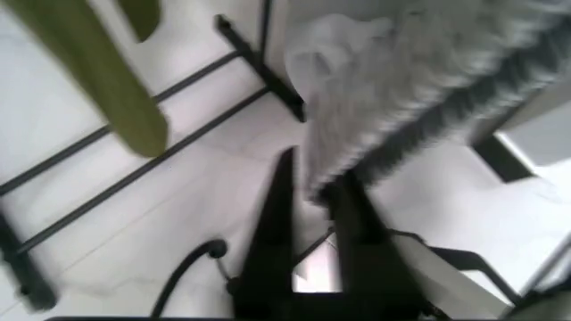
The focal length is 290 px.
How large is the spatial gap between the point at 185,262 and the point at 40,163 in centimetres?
41.2

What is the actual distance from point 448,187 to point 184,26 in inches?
35.22

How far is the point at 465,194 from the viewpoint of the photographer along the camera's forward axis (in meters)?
0.81

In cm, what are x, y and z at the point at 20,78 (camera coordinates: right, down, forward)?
(-66.6, -20.9, 73.9)

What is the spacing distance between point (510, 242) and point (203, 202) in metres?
0.83

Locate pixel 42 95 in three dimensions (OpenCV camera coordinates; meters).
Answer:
(-0.605, -0.163, 0.732)

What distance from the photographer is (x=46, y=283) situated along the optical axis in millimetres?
605

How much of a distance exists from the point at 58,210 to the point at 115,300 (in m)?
0.24

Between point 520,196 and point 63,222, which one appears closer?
point 63,222

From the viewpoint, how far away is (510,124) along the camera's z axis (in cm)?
74.4

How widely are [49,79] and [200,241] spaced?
575 mm

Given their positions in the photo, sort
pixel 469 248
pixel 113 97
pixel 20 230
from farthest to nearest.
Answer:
pixel 469 248, pixel 20 230, pixel 113 97

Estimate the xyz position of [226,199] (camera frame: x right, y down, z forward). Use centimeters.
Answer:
(-13.6, 9.6, 71.6)

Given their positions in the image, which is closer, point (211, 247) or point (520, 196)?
point (211, 247)

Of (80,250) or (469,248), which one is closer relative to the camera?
(80,250)

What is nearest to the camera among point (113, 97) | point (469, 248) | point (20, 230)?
point (113, 97)

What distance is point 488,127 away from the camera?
83.5cm

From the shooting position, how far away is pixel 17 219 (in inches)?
25.13

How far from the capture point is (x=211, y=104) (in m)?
0.79

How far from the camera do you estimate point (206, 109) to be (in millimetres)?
783

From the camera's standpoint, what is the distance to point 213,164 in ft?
2.42

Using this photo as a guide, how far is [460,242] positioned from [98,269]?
2.913 feet

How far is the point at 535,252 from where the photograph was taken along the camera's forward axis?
78.5 cm
